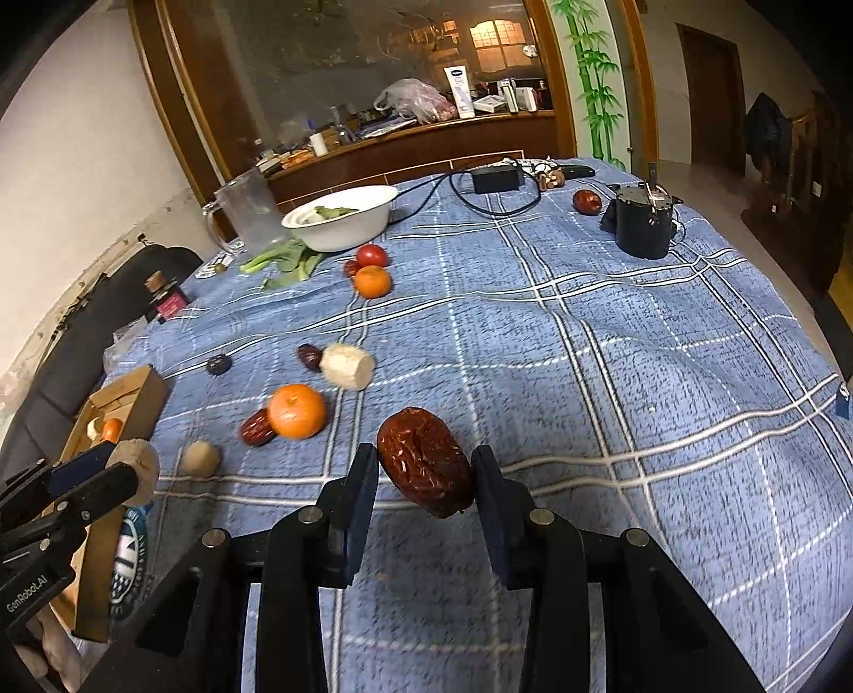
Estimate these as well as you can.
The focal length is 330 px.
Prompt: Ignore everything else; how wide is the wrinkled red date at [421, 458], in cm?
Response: 2.7 cm

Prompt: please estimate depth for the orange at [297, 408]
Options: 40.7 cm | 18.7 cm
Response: 18.7 cm

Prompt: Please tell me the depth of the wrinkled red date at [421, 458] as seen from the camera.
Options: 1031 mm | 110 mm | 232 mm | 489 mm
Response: 110 mm

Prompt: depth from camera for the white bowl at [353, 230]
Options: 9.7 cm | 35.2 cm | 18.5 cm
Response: 35.2 cm

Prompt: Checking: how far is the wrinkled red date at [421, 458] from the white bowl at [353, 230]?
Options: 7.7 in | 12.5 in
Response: 12.5 in

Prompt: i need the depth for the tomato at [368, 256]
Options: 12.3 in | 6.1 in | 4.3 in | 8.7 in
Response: 12.3 in

